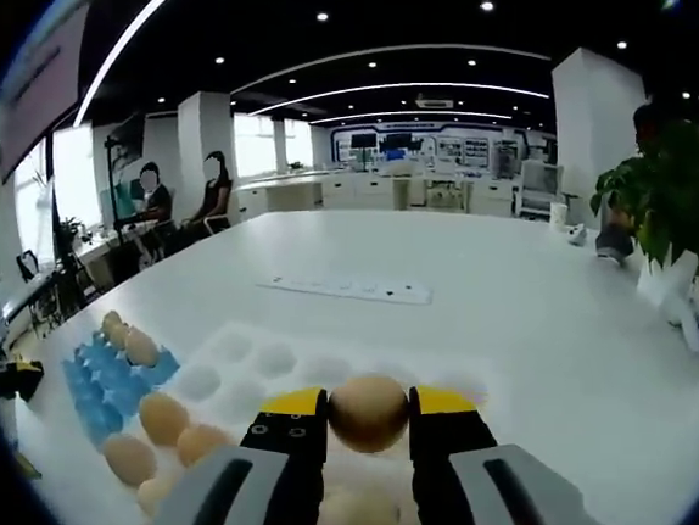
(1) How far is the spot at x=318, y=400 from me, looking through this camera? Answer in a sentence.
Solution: The depth of the spot at x=318, y=400 is 9.2 centimetres.
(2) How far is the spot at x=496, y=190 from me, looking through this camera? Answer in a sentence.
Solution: The depth of the spot at x=496, y=190 is 216.5 centimetres.
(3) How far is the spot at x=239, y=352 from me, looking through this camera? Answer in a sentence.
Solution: The depth of the spot at x=239, y=352 is 22.8 centimetres.
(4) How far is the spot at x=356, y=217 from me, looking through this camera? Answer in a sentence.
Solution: The depth of the spot at x=356, y=217 is 88.1 centimetres.
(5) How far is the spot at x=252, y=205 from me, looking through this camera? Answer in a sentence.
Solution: The depth of the spot at x=252, y=205 is 319.3 centimetres.
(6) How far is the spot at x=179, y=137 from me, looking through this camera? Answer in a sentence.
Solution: The depth of the spot at x=179, y=137 is 346.7 centimetres.
